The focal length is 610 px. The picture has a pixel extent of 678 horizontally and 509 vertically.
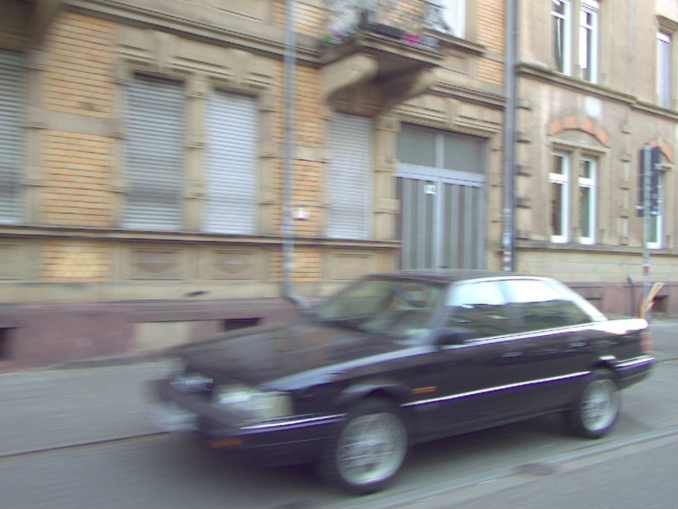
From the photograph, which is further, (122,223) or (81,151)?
(122,223)

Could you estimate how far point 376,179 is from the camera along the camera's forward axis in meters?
10.5

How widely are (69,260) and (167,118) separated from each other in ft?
7.73

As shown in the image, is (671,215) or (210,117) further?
(671,215)

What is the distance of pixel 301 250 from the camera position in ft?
31.3

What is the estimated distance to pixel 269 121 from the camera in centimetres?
917

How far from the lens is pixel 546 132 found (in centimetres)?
1322

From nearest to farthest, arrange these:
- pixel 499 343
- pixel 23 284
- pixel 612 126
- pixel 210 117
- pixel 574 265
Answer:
1. pixel 499 343
2. pixel 23 284
3. pixel 210 117
4. pixel 574 265
5. pixel 612 126

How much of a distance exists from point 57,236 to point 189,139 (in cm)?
221

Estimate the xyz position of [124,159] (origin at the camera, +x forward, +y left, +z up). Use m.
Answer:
(7.95, 2.88, 1.22)

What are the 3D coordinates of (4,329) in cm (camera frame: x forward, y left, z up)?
(674, 389, -84)

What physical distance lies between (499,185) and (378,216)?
323 cm

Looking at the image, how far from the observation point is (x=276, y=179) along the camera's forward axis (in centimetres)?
923

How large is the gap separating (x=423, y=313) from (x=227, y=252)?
15.3ft

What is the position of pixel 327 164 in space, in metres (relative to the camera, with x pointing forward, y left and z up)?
(10.18, 0.20, 1.43)

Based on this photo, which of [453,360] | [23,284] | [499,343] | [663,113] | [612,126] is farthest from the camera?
[663,113]

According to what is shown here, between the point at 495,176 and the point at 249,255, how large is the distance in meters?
5.75

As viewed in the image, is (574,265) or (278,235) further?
(574,265)

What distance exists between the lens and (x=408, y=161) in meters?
11.3

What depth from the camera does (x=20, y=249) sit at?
692 centimetres

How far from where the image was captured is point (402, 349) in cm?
429

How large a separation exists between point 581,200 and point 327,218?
24.5 feet

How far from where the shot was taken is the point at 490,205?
12.4 meters
